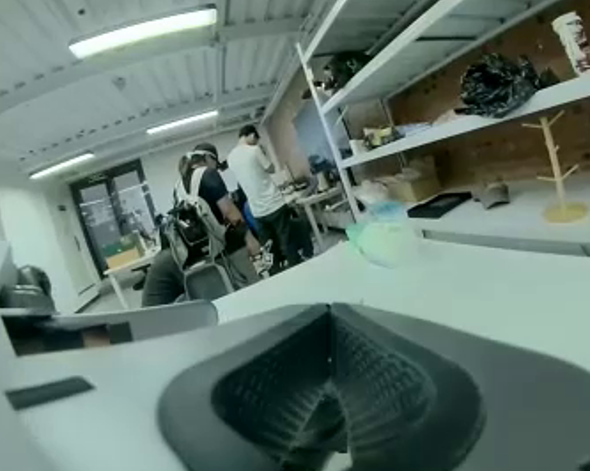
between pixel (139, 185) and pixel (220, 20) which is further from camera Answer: Pixel (139, 185)
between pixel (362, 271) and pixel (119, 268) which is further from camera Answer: Pixel (119, 268)
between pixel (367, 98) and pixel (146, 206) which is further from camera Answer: Pixel (146, 206)
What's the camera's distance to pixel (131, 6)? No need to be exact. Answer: 1.7 m
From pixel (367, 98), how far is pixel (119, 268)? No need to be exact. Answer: 3.0 m
